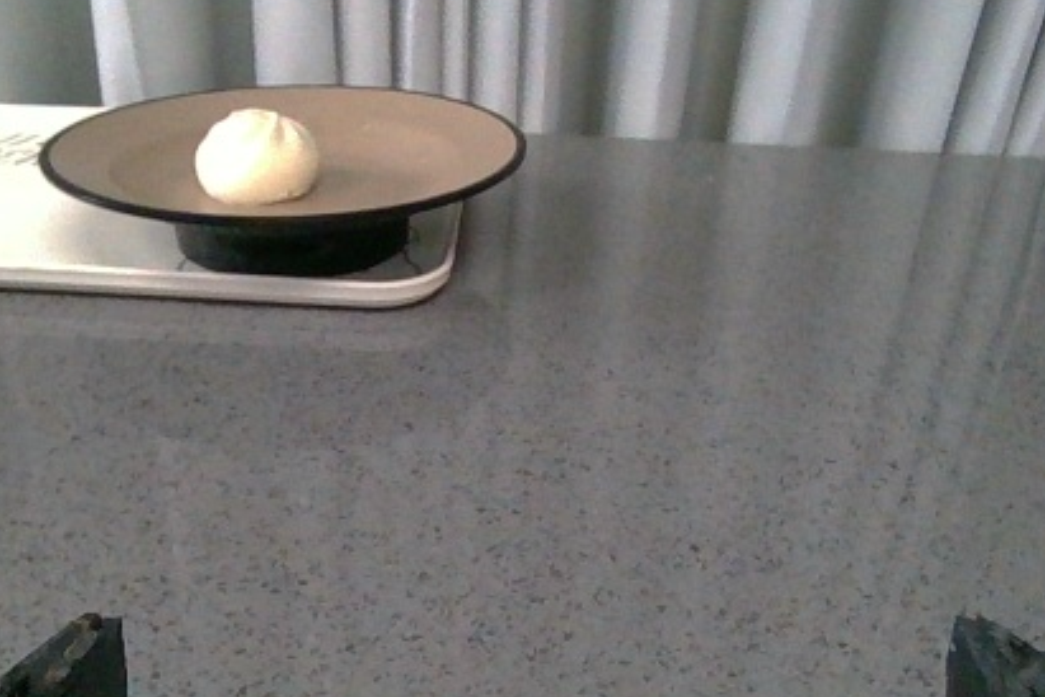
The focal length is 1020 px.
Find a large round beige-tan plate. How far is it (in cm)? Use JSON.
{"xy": [400, 151], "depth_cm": 55.6}
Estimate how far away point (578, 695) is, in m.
0.246
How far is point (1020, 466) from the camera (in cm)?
34.2
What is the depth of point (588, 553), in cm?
29.6
